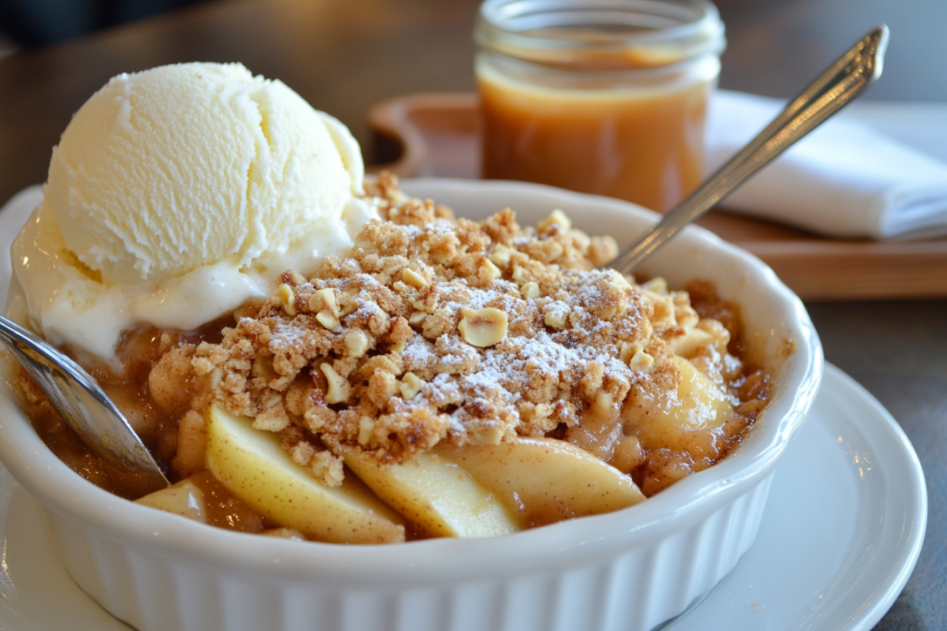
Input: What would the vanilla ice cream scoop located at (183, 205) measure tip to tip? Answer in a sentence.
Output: I make the vanilla ice cream scoop located at (183, 205) about 7.4 centimetres.
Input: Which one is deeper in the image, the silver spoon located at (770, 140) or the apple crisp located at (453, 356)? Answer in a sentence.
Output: The silver spoon is deeper.
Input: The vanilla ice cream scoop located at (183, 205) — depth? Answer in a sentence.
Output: It's roughly 24.8 centimetres from the lens.
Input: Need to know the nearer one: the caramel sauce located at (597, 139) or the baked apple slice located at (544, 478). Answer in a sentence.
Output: It's the baked apple slice.
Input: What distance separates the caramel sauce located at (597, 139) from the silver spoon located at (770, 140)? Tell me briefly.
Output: 9.8 centimetres or so.
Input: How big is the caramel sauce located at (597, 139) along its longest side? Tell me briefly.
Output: Around 6.6 centimetres long.
